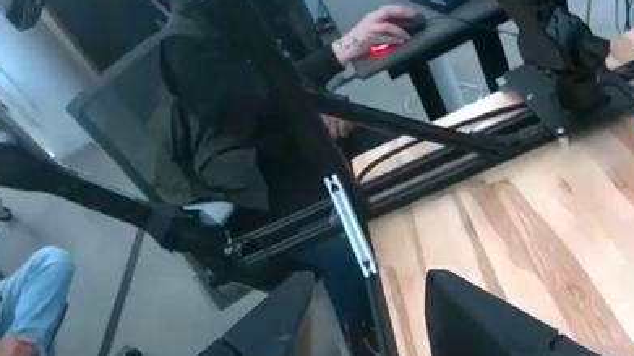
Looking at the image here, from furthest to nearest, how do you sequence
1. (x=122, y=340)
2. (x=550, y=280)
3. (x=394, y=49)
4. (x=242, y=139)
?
(x=122, y=340), (x=242, y=139), (x=394, y=49), (x=550, y=280)

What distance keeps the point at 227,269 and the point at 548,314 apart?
501mm

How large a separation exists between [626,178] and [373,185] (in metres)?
0.355

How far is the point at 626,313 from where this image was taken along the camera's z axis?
527mm

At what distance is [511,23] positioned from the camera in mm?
1034

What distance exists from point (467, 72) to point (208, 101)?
1.172 meters

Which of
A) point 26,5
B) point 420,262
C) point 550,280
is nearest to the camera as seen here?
point 26,5

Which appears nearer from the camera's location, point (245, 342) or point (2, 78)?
point (245, 342)

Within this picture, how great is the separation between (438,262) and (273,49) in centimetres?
35.0

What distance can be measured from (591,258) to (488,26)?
0.594 metres

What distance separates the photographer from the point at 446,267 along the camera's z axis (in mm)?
683

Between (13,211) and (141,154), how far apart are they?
11.975 ft

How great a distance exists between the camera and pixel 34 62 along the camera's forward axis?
13.028 feet

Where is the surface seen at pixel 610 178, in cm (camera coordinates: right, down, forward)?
(37.3, 0.1, 66.4)

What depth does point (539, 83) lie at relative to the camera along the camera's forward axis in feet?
2.715

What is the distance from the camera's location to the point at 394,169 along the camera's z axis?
33.31 inches

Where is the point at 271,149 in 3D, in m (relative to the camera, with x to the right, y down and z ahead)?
(-0.111, -0.069, 1.310)

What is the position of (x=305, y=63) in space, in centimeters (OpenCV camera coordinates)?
(-2.4, -25.1, 117.0)

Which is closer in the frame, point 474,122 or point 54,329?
point 474,122

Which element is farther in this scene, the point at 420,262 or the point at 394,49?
the point at 394,49

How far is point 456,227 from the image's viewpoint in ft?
2.393

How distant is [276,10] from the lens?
4.474 feet

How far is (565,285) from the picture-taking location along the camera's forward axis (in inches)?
22.95
